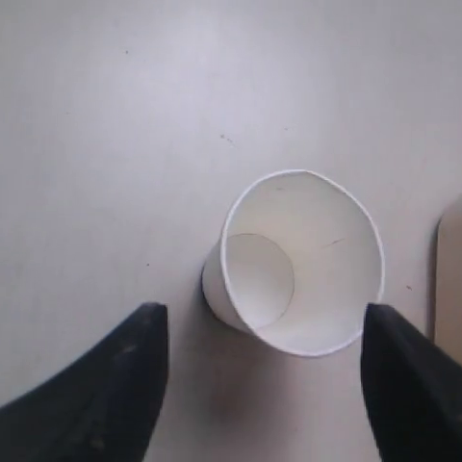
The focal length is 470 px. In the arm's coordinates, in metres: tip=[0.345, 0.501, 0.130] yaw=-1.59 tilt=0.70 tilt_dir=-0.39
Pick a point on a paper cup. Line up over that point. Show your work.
Paper cup: pixel (297, 259)
Going straight down, the gripper lands at: (184, 344)
Gap right in the image ≈ 0.058 m
Gap up in the image ≈ 0.047 m
Image right, in the arm's axes = (cos(yaw), sin(yaw)) = (cos(-1.59), sin(-1.59)) = (-0.019, -1.000)
Image up, in the arm's axes = (-sin(yaw), cos(yaw)) = (1.000, -0.019)
Move = gap right · image right + gap up · image up = 0.058 · (-0.019, -1.000) + 0.047 · (1.000, -0.019) = (0.046, -0.059) m
New position = tip + move = (0.345, 0.501) + (0.046, -0.059) = (0.391, 0.442) m
Distance to move = √(0.046² + (-0.059)²) = 0.075 m
Lined up before the move (within 0.02 m)? 0.075 ≥ 0.02, so no
